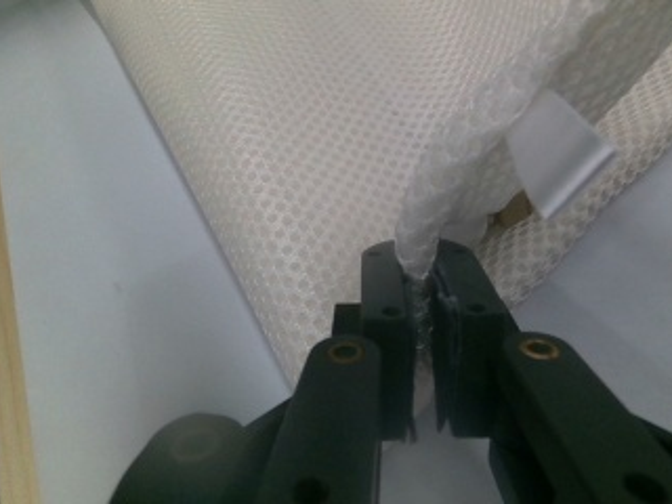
**Question:** Which is further into the scene, the small white tag at pixel <559, 148> or the cloth at pixel <328, 116>?
**Answer:** The cloth

**Question:** Estimate the distance that separates the cloth at pixel <328, 116> and the small white tag at pixel <559, 148>. Round it.
**Answer:** 0.12 m

**Question:** how far apart the point at <225, 282> and the point at <652, 196>
Round it.
**Answer:** 0.15 m

